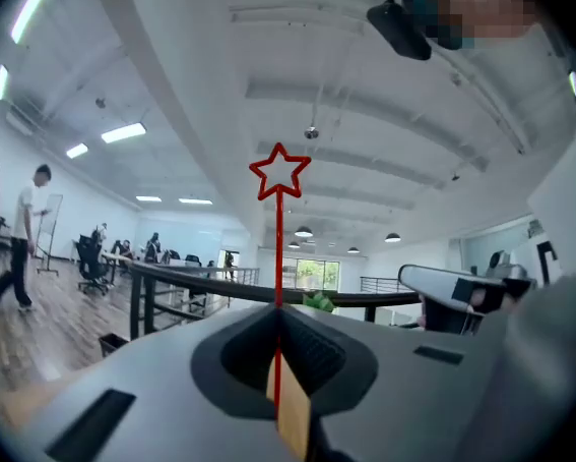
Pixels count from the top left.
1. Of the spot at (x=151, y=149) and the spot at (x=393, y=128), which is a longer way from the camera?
spot at (x=151, y=149)
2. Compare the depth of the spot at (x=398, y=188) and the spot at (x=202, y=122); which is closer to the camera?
spot at (x=202, y=122)
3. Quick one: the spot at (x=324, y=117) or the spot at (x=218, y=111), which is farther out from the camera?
spot at (x=324, y=117)
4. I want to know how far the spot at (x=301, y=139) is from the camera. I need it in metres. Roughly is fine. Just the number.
3.0
